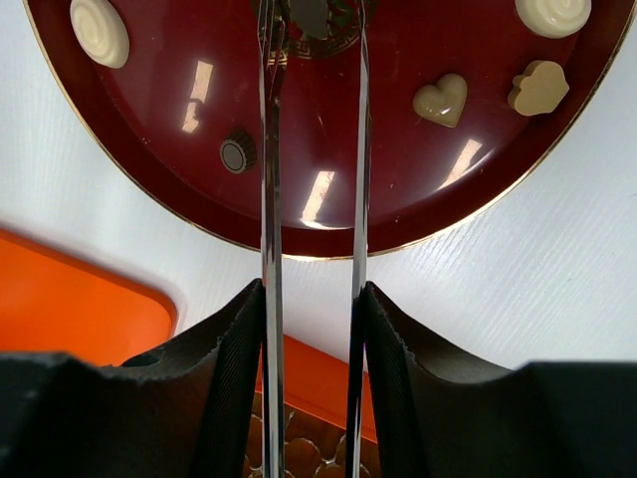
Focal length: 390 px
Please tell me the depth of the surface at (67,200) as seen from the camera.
27.8 cm
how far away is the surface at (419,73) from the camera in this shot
21.4 cm
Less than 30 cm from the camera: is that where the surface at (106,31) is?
yes
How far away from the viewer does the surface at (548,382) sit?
3.3 cm
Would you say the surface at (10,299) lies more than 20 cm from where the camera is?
yes
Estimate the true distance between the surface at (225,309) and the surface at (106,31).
19.7 cm
